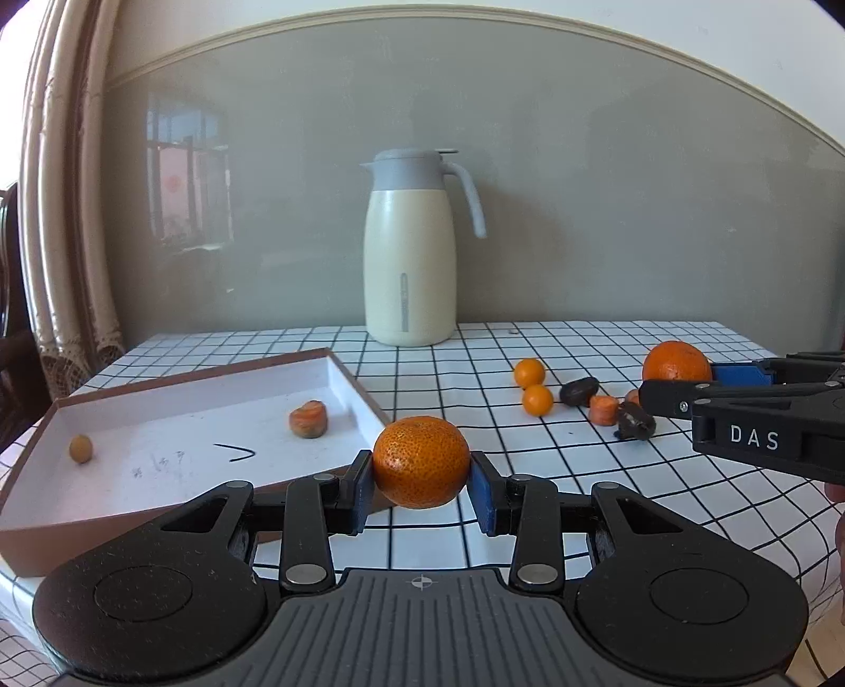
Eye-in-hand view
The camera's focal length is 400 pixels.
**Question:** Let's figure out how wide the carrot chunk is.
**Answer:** Maybe 3.6 centimetres.

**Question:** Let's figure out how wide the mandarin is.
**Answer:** Maybe 3.5 centimetres.

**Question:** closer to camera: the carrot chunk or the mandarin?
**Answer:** The mandarin, I think.

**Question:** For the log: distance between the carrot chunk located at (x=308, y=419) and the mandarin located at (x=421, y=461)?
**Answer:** Approximately 22.9 centimetres.

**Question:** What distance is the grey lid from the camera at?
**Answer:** Approximately 47.6 centimetres.

